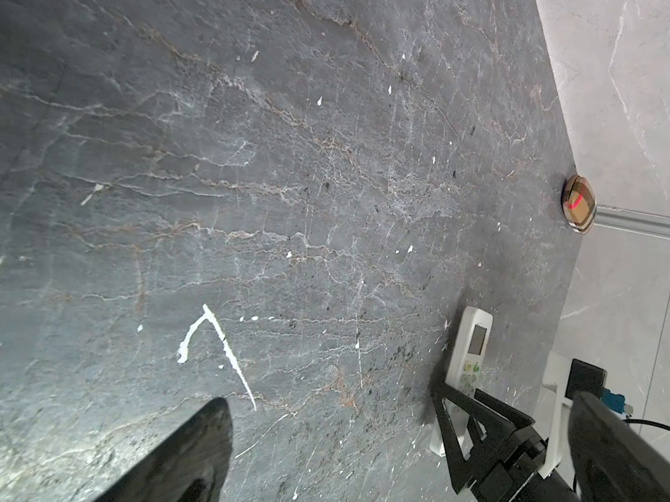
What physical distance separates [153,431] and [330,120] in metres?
0.161

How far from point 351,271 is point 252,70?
0.413 ft

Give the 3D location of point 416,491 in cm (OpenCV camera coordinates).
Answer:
(8.9, 23.1, 38.7)

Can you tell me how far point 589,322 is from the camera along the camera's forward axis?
725mm

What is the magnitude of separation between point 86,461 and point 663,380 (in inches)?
34.52

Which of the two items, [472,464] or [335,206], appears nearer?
[335,206]

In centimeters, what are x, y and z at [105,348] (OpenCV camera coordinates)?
(-8.5, 3.3, 16.1)

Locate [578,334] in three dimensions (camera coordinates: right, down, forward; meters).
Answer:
(0.546, 0.175, 0.733)

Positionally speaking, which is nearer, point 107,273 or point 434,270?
point 107,273

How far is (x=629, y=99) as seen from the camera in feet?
1.386

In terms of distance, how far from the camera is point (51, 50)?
0.127 meters

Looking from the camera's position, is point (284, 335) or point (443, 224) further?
point (443, 224)

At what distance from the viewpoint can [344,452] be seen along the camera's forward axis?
0.282 meters

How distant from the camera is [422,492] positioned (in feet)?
1.308

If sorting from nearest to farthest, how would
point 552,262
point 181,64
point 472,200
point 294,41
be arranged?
point 181,64 < point 294,41 < point 472,200 < point 552,262

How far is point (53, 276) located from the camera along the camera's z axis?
145 millimetres

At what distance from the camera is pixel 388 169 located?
24.1 centimetres

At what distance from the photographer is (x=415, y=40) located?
22.8 cm

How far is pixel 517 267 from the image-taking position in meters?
0.462

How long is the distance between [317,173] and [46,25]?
11.5cm

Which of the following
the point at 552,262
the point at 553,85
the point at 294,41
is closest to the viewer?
the point at 294,41

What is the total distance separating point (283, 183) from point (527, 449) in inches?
10.59

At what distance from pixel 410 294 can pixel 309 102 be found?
0.553 ft
